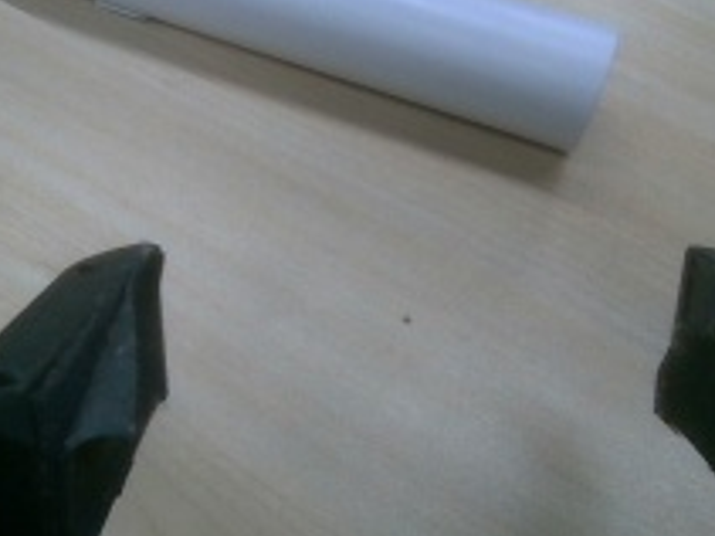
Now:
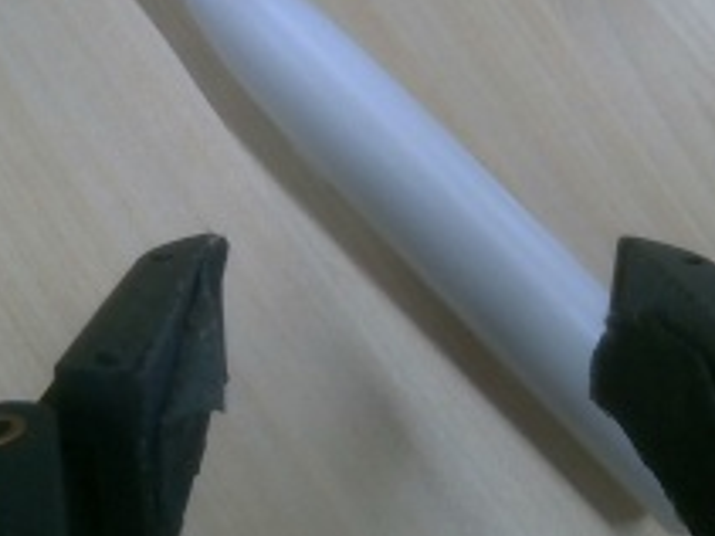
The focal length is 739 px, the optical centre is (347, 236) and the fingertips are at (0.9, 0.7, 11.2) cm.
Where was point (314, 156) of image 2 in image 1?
out of view
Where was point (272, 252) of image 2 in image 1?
[150, 115]
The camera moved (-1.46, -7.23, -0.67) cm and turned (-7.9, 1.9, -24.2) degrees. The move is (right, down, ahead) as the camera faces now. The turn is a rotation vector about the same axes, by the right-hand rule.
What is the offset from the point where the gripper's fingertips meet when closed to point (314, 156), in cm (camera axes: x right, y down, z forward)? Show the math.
In image 1: out of view, so can't triangulate
Depth by eye ≈ 15.6 cm
Right of the camera = (x − centre x) × depth / focal length = (314 − 347) × 15.6 / 739 = -0.7 cm
Down from the camera = (y − centre y) × depth / focal length = (156 − 236) × 15.6 / 739 = -1.7 cm
From the fingertips = (right, down, depth) − fingertips = (-0.7, -1.7, 15.6) − (0.9, 0.7, 11.2) = (-1.6, -2.4, 4.4) cm
Would closing now pinch that exact spot? no
